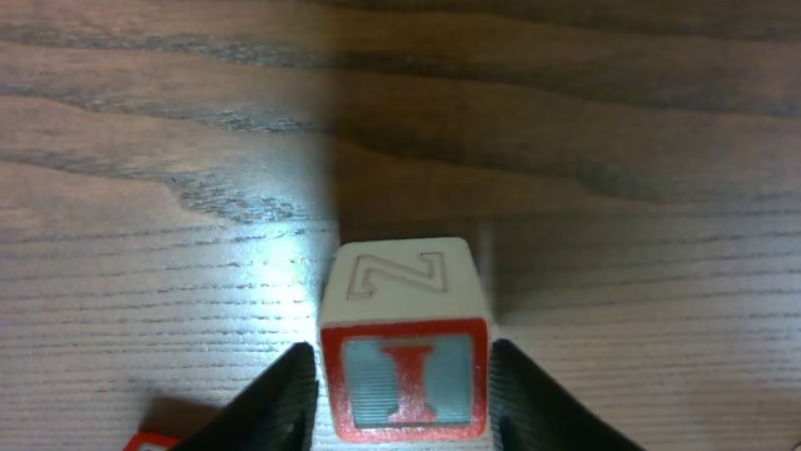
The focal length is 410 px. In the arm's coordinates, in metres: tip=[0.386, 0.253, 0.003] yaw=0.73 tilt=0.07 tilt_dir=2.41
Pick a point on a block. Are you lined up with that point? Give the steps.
Block: pixel (404, 311)
Where the gripper would land: (395, 372)
Offset right in the picture ≈ 0.003 m
Offset up in the picture ≈ 0.026 m
Picture right, in the arm's axes = (cos(yaw), sin(yaw)) = (cos(0.73), sin(0.73)) = (0.745, 0.667)
Picture up, in the arm's axes = (-sin(yaw), cos(yaw)) = (-0.667, 0.745)
Move = offset right × picture right + offset up × picture up = 0.003 × (0.745, 0.667) + 0.026 × (-0.667, 0.745) = (-0.015, 0.021) m
New position = tip + move = (0.386, 0.253) + (-0.015, 0.021) = (0.371, 0.274) m
Distance to move = √((-0.015)² + 0.021²) = 0.026 m
Lined up (within 0.02 m)? 0.026 ≥ 0.02, so no
